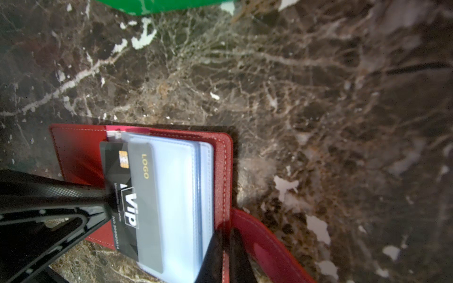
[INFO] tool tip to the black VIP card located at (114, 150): 9 cm
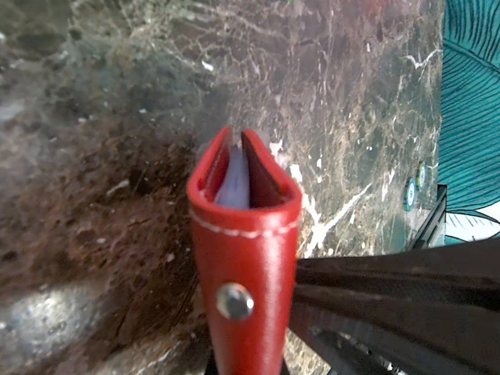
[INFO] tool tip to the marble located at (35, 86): 9 cm
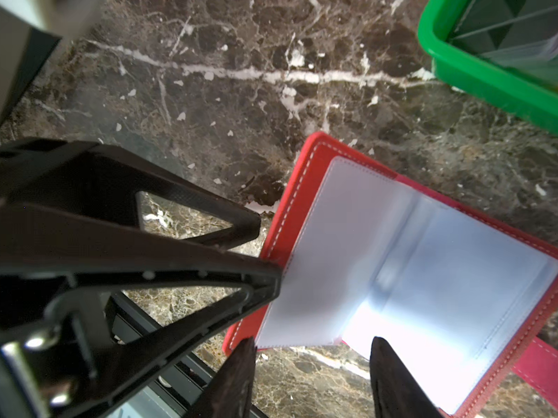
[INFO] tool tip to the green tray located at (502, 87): 12 cm
